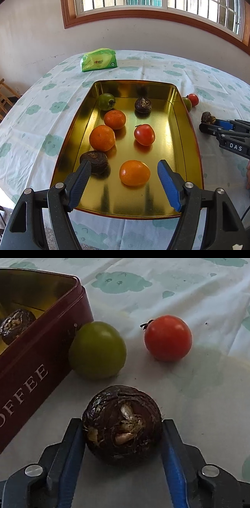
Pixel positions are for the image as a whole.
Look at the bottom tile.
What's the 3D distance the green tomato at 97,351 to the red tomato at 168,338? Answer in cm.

I get 5 cm.

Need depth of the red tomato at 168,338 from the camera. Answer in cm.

It's 15 cm away.

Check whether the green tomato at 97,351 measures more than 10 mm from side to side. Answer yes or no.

Yes.

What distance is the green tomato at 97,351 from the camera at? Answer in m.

Approximately 0.14 m.

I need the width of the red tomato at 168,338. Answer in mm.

About 31 mm.

